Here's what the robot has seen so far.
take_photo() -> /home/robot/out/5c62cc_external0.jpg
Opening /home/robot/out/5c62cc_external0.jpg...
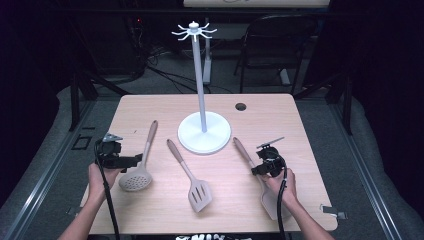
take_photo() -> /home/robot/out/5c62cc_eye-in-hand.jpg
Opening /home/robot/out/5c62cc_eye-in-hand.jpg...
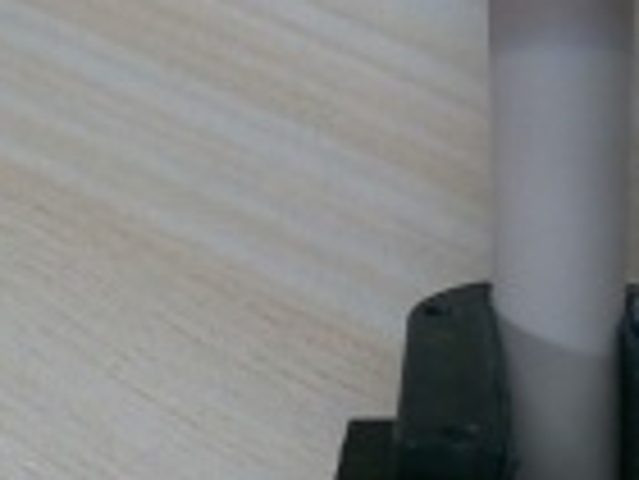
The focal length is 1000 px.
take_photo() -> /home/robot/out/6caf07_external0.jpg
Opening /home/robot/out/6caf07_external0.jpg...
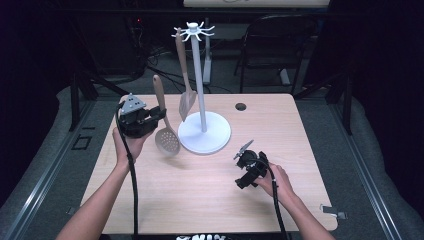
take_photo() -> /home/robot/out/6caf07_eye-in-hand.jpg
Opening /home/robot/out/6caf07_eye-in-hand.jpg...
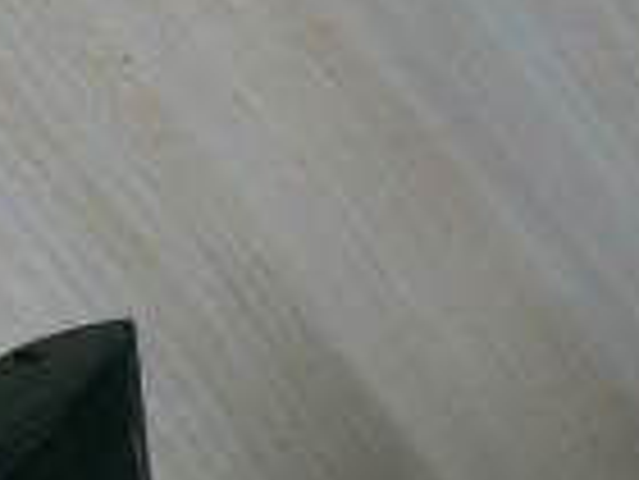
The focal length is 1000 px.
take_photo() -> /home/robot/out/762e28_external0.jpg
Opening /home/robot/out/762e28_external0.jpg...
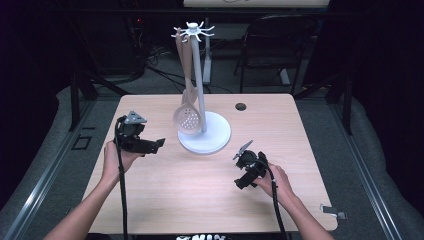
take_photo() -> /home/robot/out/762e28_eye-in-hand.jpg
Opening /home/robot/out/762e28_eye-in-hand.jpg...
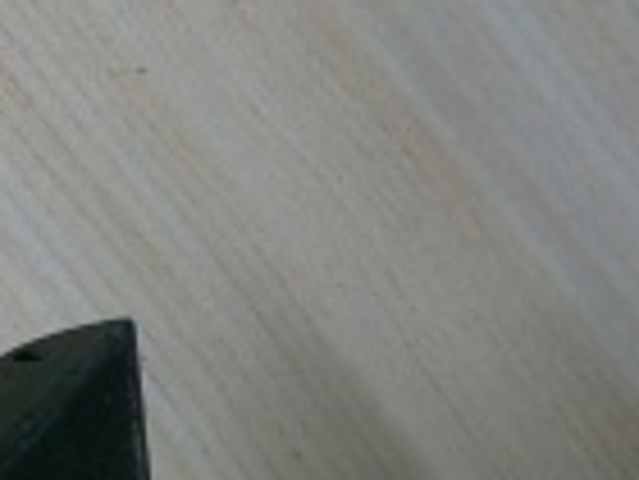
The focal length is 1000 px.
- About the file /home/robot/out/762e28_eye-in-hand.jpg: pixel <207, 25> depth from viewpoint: 13.8 cm
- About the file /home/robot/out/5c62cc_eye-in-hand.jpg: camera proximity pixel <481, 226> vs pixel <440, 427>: pixel <440, 427>
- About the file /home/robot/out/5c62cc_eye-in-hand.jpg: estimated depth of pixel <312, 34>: 13.6 cm
